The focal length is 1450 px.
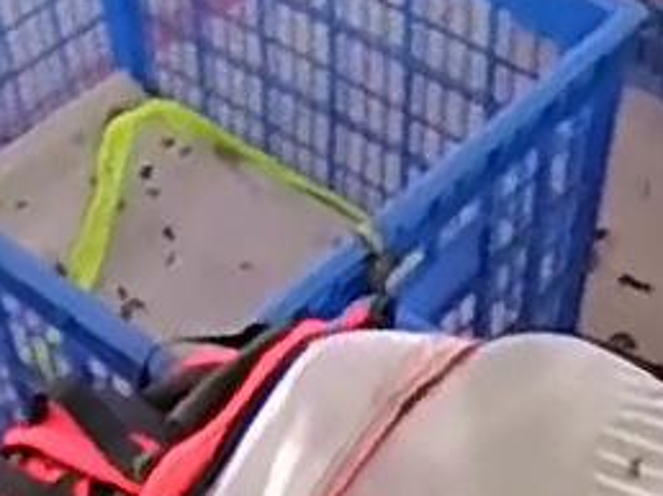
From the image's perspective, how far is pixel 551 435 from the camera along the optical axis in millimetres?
890

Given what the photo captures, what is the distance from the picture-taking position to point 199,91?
195.0 cm

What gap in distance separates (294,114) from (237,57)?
0.369ft

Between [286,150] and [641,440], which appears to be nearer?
[641,440]

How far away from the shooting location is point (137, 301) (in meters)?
1.74

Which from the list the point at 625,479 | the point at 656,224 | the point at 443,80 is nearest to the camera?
the point at 625,479

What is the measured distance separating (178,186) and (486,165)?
2.182ft

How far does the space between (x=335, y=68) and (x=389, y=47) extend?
0.325 ft

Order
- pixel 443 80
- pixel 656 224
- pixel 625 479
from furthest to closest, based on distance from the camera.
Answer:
1. pixel 656 224
2. pixel 443 80
3. pixel 625 479

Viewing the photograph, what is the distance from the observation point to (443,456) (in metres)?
0.88

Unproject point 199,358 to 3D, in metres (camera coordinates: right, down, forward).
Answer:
(-0.095, 0.079, 1.036)

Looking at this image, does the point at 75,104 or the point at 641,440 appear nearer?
the point at 641,440

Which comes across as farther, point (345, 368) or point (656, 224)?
point (656, 224)

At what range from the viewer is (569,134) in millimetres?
1412

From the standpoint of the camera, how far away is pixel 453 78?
1606 millimetres

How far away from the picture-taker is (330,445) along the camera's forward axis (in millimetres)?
876

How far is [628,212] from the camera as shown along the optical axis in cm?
179.2

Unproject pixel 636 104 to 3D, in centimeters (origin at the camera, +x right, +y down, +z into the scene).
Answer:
(37.3, -17.6, 180.5)

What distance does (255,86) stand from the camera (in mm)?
1868

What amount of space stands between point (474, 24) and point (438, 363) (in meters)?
0.71

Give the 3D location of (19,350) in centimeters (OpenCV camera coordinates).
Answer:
(-29.2, 9.6, 134.4)

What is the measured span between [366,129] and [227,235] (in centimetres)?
22.9

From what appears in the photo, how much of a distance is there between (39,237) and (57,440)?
0.86m
